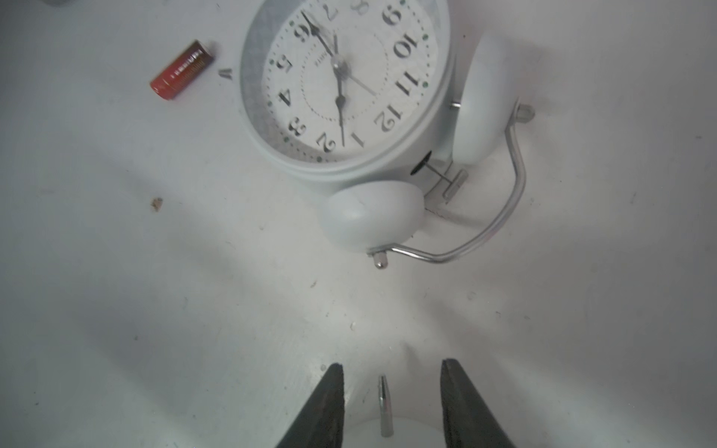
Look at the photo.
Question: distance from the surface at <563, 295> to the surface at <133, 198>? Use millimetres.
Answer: I get 300 millimetres.

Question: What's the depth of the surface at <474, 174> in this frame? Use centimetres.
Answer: I'd estimate 14.3 centimetres.

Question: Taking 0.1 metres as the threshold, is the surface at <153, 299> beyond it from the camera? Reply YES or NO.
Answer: YES

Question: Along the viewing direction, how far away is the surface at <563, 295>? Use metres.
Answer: Looks like 0.128 metres.

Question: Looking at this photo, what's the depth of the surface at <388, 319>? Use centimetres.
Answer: I'd say 14.4 centimetres.

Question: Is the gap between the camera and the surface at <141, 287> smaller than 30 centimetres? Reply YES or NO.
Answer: YES

